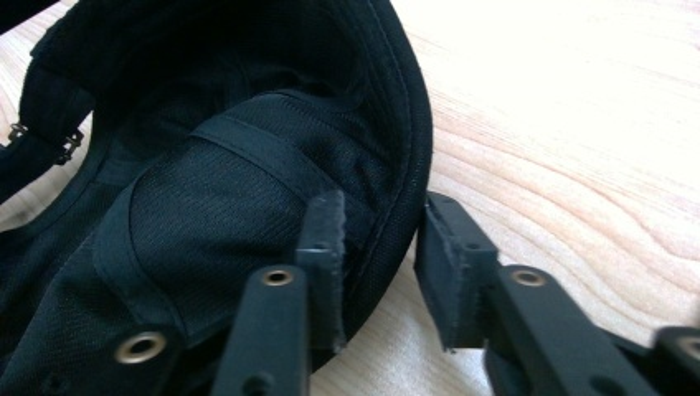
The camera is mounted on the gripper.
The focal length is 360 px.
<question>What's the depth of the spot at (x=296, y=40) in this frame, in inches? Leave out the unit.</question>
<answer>6.4</answer>
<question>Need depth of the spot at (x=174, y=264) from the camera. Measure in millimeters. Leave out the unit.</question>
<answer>93</answer>
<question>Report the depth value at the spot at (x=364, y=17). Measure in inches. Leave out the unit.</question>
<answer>3.9</answer>
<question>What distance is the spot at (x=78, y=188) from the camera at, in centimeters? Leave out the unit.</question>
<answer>17.1</answer>
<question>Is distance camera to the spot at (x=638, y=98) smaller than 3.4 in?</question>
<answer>No</answer>
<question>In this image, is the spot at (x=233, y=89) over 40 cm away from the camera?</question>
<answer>No</answer>
